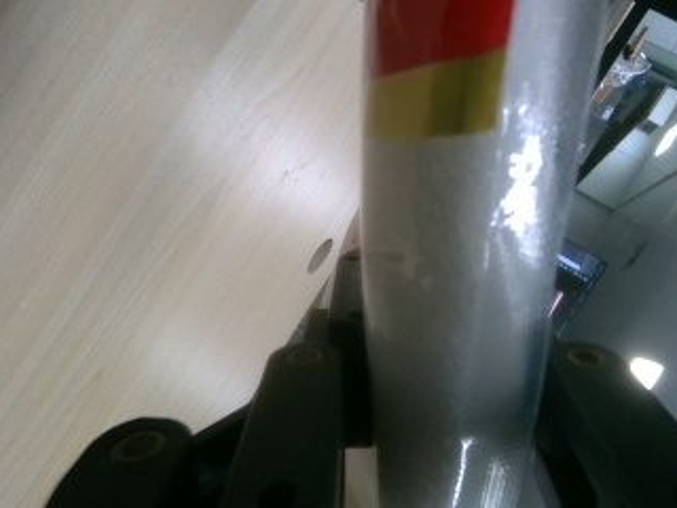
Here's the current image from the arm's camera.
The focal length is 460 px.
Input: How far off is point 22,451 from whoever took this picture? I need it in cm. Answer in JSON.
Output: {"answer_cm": 30.2}
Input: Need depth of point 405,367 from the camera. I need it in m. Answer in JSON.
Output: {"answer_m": 0.068}
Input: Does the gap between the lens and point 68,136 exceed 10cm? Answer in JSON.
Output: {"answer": true}
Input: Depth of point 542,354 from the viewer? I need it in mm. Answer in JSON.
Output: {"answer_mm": 67}
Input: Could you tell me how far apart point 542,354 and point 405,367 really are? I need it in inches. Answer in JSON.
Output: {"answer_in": 0.8}
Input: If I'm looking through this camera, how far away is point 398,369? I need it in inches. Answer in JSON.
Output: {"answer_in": 2.7}
